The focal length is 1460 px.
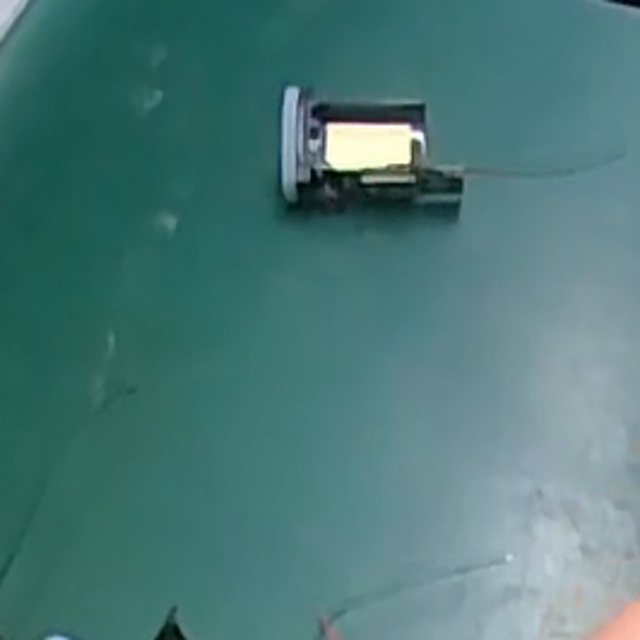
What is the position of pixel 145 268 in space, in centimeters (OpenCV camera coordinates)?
(-4.9, -1.4, 40.8)

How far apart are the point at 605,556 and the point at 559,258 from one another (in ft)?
0.338

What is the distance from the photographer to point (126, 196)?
433 millimetres

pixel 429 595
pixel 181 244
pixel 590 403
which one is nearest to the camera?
pixel 429 595

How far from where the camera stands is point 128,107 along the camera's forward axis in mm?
461

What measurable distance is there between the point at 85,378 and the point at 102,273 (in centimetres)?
3.9

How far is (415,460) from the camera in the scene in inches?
14.18

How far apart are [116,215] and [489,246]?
108mm

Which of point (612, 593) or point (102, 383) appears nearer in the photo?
point (612, 593)

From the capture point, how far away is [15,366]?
15.21 inches

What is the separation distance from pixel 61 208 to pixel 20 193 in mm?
14

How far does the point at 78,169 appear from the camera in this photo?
1.448 feet

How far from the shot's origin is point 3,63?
18.70 inches

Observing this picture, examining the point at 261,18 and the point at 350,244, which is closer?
the point at 350,244

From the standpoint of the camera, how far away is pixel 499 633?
0.327 metres

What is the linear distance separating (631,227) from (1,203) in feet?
0.602

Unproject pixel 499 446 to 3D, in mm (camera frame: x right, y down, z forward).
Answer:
(44, 31, 360)

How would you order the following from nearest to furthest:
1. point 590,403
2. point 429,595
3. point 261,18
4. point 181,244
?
point 429,595, point 590,403, point 181,244, point 261,18

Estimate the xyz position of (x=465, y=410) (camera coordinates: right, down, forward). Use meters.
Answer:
(0.037, 0.023, 0.371)

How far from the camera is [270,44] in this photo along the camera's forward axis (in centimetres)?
51.7

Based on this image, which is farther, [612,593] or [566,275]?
[566,275]

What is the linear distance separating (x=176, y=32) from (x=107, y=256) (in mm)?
114

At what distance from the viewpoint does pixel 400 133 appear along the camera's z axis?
1.446ft
